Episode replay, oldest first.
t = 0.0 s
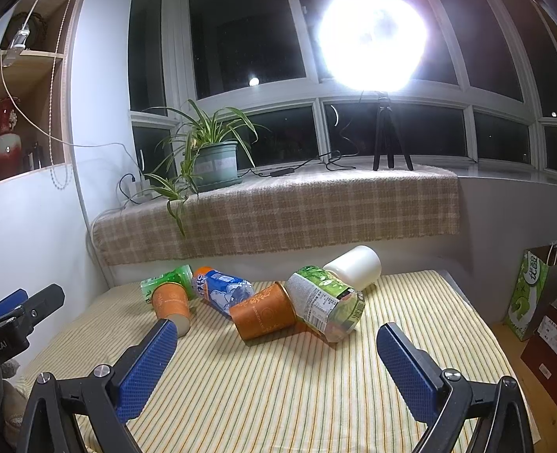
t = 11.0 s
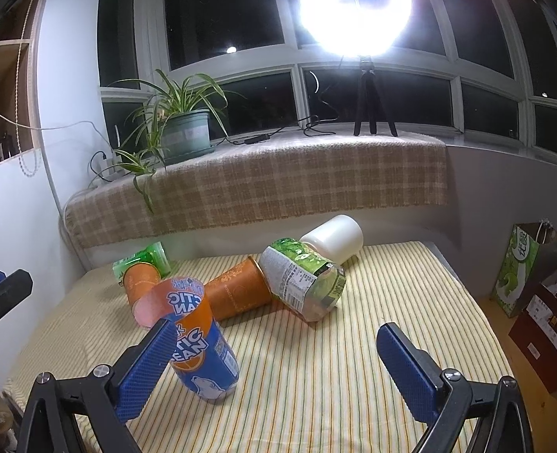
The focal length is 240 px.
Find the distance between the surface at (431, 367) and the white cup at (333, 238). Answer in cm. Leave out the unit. 31.2
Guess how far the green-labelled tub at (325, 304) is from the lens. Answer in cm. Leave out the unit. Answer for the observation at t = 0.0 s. 28.6
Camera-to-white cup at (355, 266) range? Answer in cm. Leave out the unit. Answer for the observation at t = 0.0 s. 38.8
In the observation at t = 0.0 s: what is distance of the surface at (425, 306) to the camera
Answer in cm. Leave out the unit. 32.9
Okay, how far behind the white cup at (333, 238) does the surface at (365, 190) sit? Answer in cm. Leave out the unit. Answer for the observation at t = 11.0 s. 5.7
